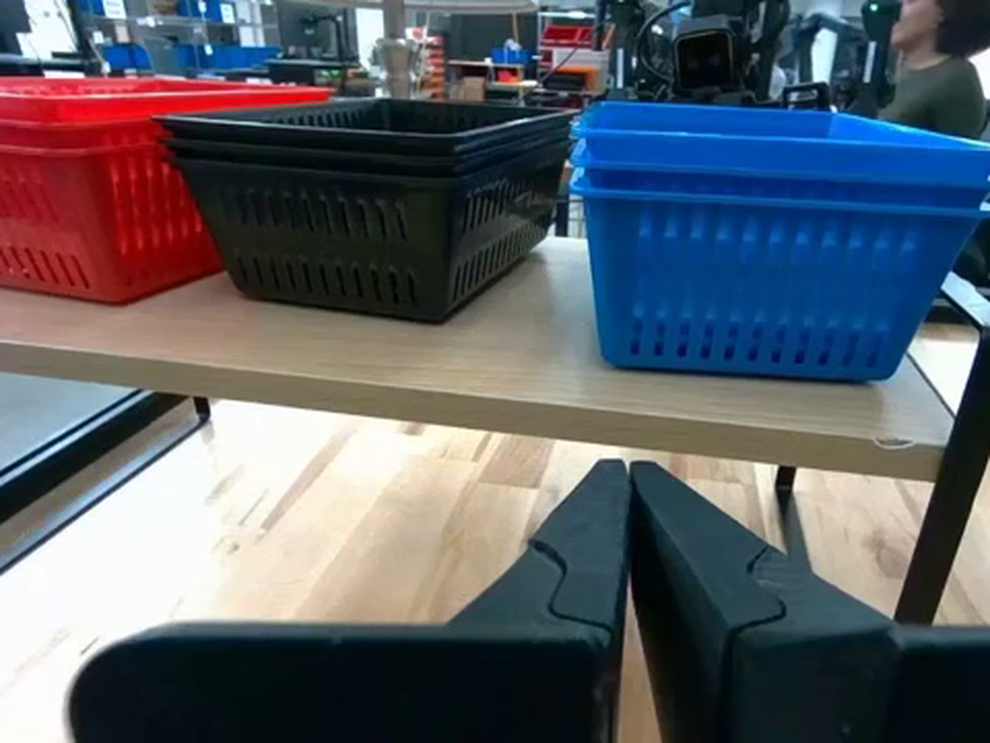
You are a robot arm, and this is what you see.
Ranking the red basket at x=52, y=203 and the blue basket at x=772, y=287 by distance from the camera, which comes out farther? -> The red basket, it's more distant.
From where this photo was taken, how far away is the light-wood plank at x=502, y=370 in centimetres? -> Somewhere near 21.3 cm.
